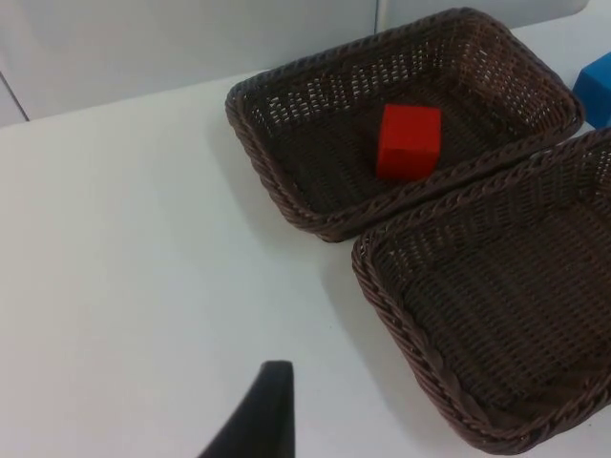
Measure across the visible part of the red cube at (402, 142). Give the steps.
Real size ≈ 5.3 cm
Edges: (378, 140), (440, 145)
Apparent size = √((440 − 378)² + (145 − 140)²) = 62 px
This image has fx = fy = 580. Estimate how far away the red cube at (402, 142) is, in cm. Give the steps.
Distance from the camera = focal length × real size ÷ apparent size = 580 × 5.3 ÷ 62 = 49.6 cm
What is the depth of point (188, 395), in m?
0.460
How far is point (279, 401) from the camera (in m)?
0.117
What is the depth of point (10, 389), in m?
0.467
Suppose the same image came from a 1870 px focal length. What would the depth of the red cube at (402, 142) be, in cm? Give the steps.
Distance from the camera = focal length × real size ÷ apparent size = 1870 × 5.3 ÷ 62 = 159.9 cm
